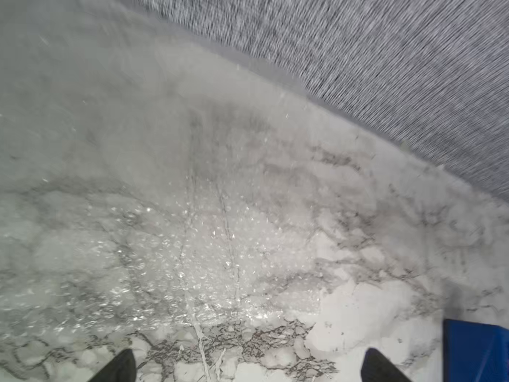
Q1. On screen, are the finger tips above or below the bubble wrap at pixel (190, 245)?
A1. Below

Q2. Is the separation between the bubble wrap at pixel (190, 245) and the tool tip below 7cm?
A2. No

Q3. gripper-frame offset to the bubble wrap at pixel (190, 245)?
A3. Left: 4.9cm, down: 3.7cm, forward: 13.4cm

